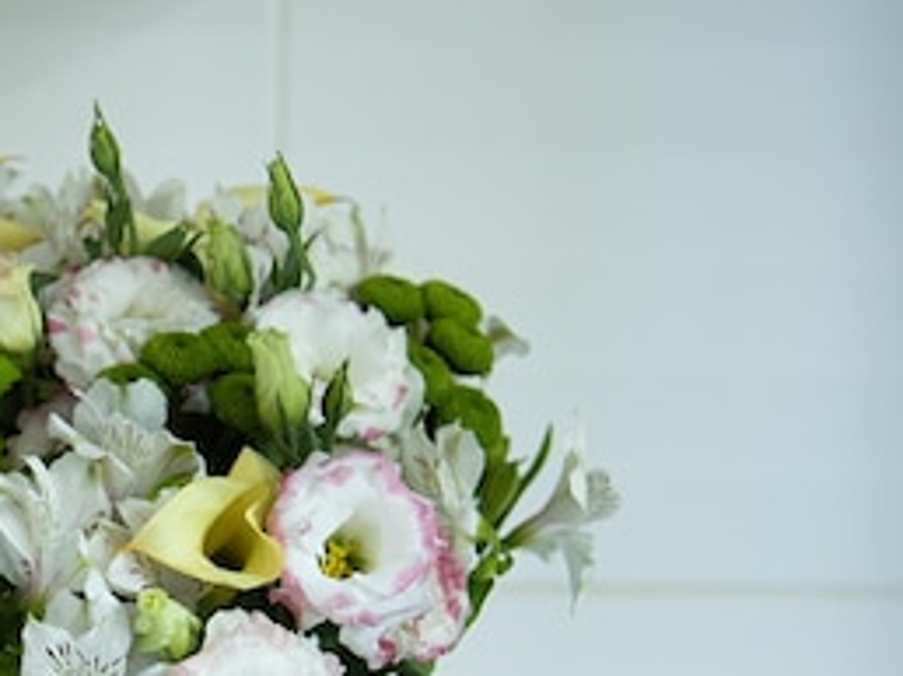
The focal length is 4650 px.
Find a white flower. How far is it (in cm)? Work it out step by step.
Position in the image: (369, 558)
Edge pixels: (302, 467), (435, 656)
Size in the image = √((435 − 302)² + (656 − 467)²) = 231 px
True size ≈ 8.2 cm
Depth = focal length × true size ÷ size in the image = 4650 × 8.2 ÷ 231 = 165.1 cm
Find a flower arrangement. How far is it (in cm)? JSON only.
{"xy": [68, 527], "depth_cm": 165.9}
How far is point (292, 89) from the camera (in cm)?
199.1
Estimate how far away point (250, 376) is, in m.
1.688
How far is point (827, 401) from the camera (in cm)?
201.6
